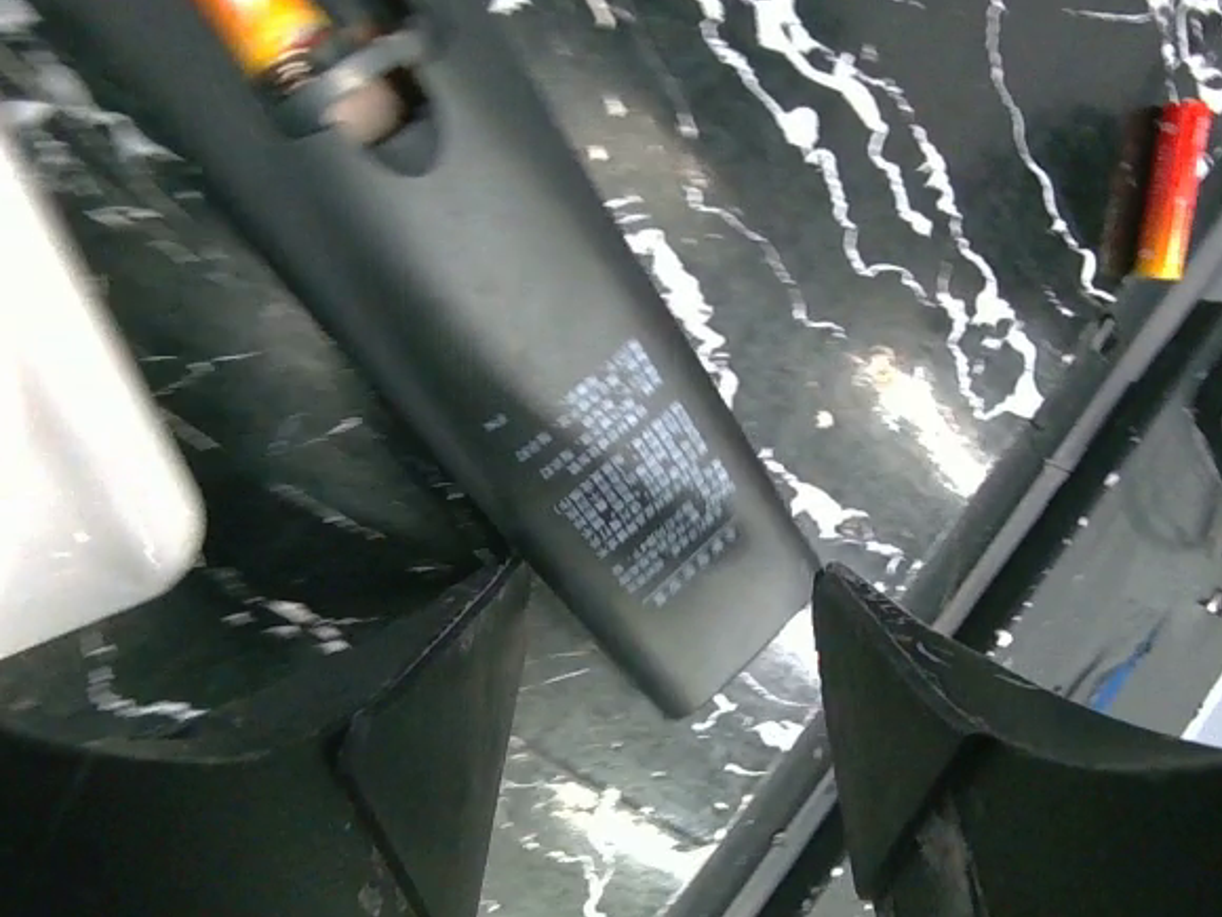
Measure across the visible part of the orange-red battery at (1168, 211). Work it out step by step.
Actual size ≈ 4.3 cm
Edges: (1156, 279), (1189, 103)
Size in the image = sqrt((1189 - 1156)^2 + (279 - 103)^2) = 179 px
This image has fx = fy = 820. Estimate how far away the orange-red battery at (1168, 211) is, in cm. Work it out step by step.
Distance from the camera = focal length * actual size / size in the image = 820 * 4.3 / 179 = 19.7 cm
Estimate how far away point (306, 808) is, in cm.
6.3
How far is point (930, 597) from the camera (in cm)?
21.8
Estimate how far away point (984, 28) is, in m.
0.175
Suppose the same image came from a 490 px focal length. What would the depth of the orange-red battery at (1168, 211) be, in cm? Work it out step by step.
Distance from the camera = focal length * actual size / size in the image = 490 * 4.3 / 179 = 11.8 cm
